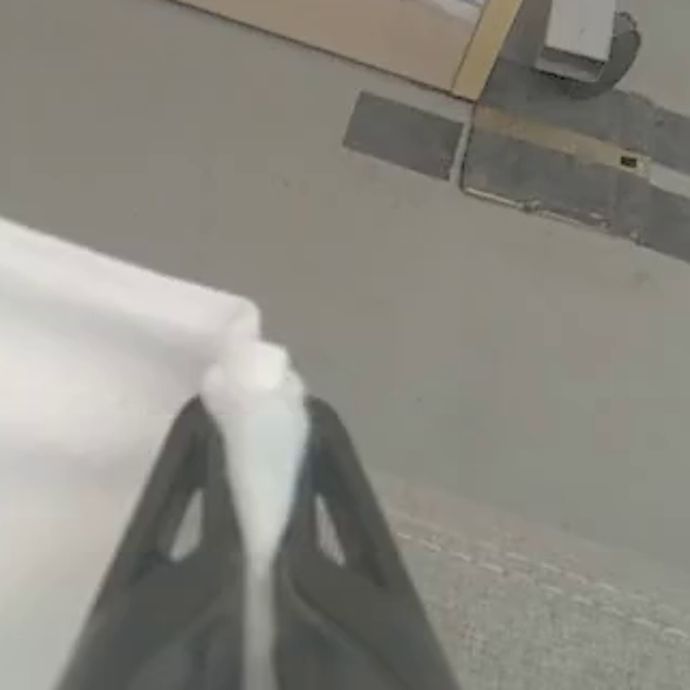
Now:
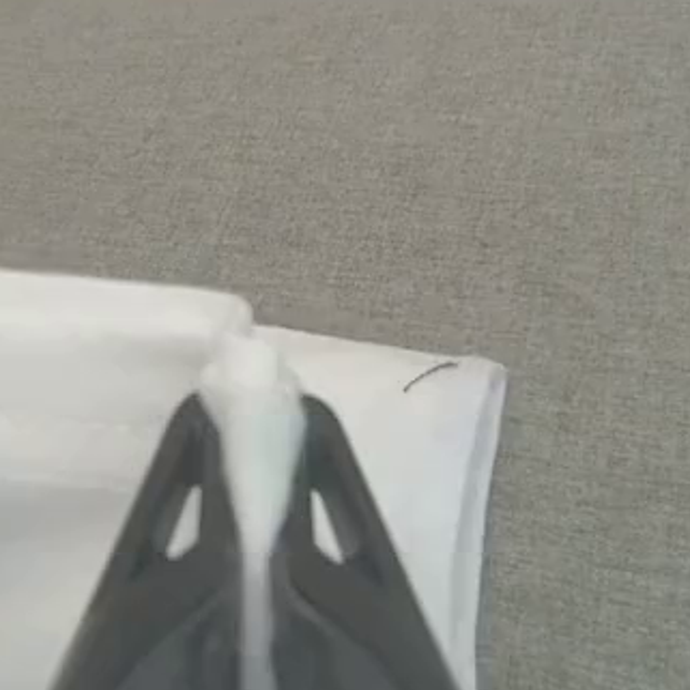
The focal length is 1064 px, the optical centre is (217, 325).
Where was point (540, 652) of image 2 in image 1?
out of view
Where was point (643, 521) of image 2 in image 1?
out of view
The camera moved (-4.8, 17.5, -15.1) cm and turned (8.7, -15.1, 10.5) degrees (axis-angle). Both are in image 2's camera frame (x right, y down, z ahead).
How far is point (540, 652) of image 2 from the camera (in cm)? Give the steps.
In image 1: out of view, so can't triangulate
Depth by eye ≈ 18.7 cm
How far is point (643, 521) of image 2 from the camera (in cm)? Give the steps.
In image 1: out of view, so can't triangulate
Depth by eye ≈ 19.8 cm
